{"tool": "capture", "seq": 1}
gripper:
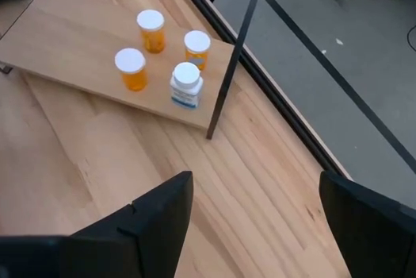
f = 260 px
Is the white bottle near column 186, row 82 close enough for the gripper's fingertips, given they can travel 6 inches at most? nope
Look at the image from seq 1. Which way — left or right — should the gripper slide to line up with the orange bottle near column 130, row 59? left
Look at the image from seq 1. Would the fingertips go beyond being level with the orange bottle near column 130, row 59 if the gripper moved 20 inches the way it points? yep
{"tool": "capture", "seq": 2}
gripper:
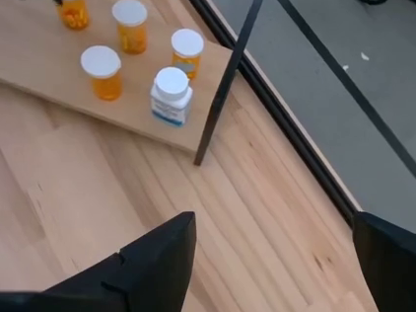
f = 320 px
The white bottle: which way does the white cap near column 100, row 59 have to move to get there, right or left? right
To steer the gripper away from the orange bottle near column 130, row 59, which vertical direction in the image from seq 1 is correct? down
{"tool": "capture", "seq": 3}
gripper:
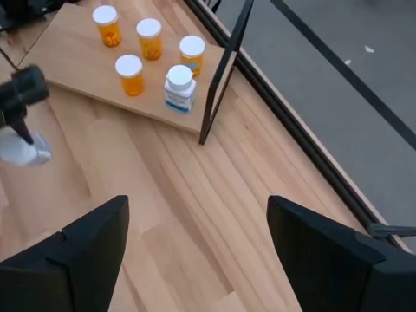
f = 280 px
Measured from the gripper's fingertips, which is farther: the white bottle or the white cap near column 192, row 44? the white cap
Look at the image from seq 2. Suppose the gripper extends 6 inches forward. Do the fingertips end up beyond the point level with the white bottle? nope
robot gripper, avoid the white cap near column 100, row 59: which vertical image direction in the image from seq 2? down
